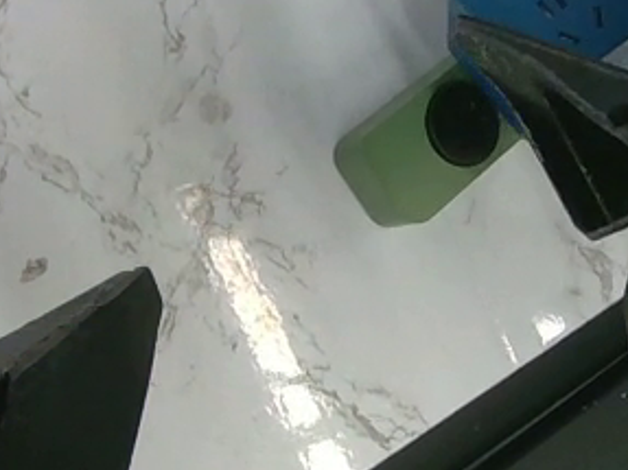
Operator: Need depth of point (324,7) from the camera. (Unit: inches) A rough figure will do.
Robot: 15in
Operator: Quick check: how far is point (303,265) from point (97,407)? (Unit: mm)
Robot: 245mm
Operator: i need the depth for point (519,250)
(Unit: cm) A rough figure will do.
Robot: 41cm
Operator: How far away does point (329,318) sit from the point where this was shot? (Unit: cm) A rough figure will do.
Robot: 37cm
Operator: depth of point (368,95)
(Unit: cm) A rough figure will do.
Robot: 38cm
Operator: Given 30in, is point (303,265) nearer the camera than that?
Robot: Yes
